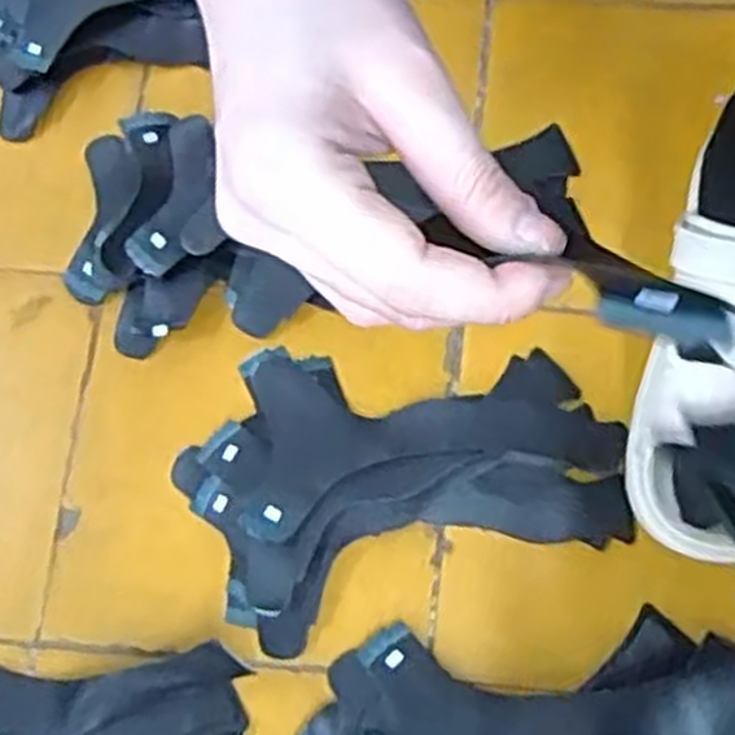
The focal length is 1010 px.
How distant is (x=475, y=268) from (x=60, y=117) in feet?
1.440

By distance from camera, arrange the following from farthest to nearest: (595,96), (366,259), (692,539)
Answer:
(595,96) → (692,539) → (366,259)

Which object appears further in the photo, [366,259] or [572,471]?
[572,471]

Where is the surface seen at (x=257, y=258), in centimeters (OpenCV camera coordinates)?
(-5.8, -5.9, 55.2)

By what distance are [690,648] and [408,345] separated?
0.699ft

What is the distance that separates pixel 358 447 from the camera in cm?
52.7

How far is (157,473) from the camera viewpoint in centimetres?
54.3

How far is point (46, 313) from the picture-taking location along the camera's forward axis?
1.875ft

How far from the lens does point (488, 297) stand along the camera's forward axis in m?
0.234

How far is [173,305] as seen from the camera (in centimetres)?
55.6

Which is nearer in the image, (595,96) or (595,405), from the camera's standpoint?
(595,405)

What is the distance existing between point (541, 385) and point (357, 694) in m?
0.181

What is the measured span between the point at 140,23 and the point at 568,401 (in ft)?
1.081

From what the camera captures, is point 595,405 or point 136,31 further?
point 136,31

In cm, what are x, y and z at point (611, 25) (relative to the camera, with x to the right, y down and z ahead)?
(14.9, -20.8, 60.0)

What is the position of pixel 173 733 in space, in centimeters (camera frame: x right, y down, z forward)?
(-9.3, 17.6, 50.1)

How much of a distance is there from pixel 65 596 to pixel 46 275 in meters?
0.176

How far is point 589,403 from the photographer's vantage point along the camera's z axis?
20.70 inches

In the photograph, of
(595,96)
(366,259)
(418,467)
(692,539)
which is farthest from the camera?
(595,96)

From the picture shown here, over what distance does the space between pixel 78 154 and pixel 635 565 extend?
1.266ft

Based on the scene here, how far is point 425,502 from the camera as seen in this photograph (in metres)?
0.519

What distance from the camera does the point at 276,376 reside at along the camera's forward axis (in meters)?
0.546

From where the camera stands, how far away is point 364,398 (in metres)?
0.552
